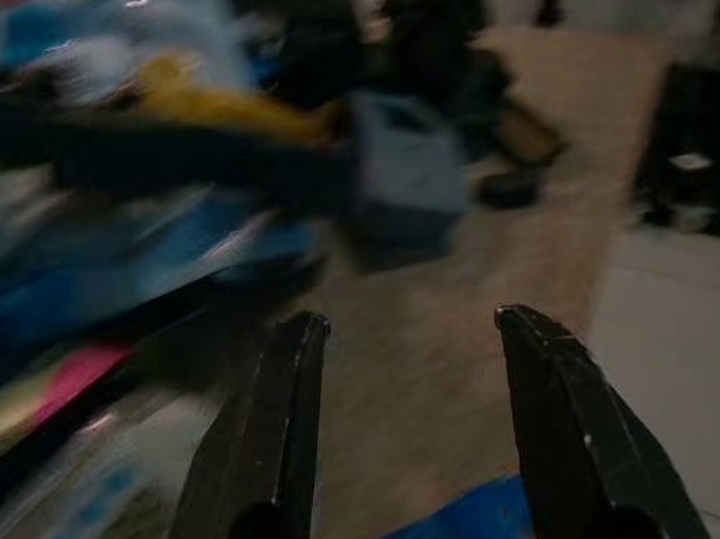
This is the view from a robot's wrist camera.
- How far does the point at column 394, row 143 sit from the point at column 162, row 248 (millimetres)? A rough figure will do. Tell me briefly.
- roughly 112 millimeters
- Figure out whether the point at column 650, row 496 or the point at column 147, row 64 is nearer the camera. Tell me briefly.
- Going with the point at column 650, row 496.
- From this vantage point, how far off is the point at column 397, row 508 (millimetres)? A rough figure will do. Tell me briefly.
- 181 millimeters, roughly.
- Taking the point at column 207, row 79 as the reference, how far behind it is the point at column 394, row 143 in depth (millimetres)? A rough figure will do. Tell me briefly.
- Around 41 millimeters, I think.
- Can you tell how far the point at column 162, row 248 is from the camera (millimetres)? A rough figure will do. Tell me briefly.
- 198 millimeters, roughly.
